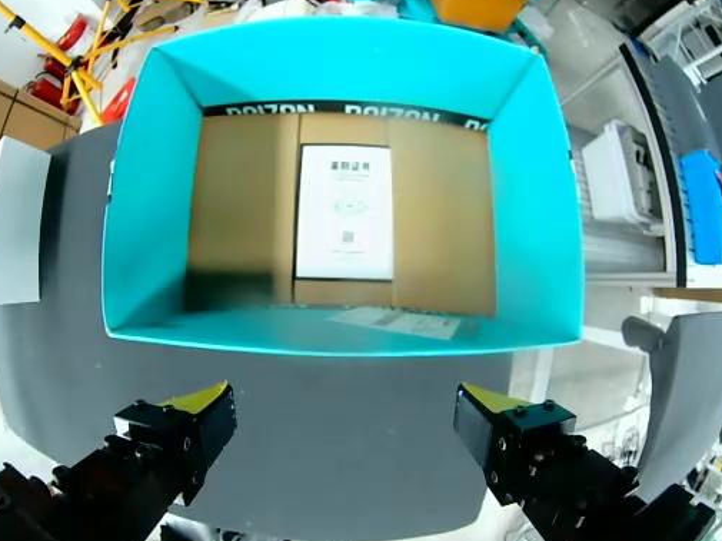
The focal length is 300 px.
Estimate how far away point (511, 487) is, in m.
0.062
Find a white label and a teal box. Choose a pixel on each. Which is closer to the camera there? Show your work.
White label: at (346, 208), depth: about 34.6 cm
Teal box: at (319, 60), depth: about 24.9 cm
Compare the depths: 24.9 < 34.6
Closer: teal box
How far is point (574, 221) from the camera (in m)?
0.205
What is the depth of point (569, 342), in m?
0.196
